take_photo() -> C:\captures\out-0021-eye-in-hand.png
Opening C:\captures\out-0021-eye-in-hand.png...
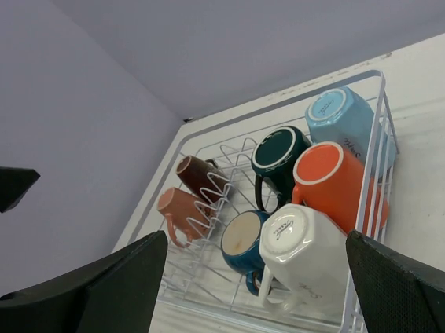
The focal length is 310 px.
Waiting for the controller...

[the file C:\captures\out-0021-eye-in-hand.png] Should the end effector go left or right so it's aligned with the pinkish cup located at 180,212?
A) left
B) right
A)
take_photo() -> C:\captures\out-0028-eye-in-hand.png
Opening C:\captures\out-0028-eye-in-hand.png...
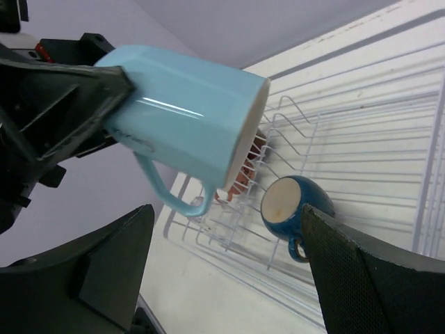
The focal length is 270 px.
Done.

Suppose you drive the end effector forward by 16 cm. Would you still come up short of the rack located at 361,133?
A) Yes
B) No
A)
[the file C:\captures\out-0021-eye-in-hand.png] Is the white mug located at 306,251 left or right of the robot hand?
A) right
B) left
A)
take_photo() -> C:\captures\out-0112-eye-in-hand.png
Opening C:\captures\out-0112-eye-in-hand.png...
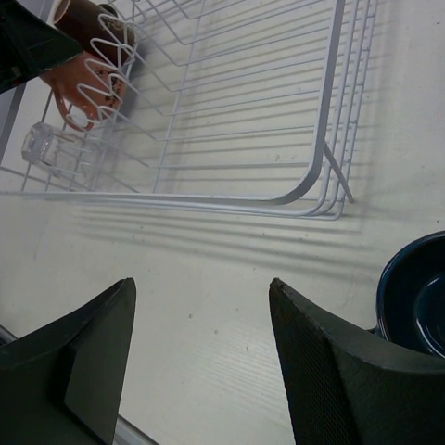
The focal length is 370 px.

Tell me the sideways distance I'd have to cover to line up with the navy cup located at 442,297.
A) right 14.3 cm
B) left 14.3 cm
A)
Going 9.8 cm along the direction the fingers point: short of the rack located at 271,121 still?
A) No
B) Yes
B)
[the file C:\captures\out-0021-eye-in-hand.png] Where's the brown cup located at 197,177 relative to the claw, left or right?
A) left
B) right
A)
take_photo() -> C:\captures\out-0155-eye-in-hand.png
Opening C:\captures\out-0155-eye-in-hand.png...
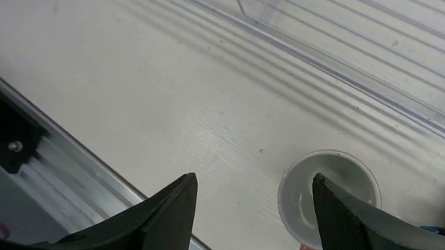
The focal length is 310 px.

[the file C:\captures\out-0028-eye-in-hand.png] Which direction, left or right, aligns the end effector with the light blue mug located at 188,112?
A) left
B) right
A)
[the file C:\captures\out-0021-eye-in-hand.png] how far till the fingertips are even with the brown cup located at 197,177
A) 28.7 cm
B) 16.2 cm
A)
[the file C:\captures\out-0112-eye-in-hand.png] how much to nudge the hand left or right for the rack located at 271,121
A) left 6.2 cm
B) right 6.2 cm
B)
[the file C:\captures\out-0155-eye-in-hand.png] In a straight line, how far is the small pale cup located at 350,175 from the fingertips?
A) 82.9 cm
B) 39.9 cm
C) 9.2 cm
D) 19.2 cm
C)
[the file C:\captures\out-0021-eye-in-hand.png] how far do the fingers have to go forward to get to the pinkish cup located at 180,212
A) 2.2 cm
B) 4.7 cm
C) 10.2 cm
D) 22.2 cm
D)
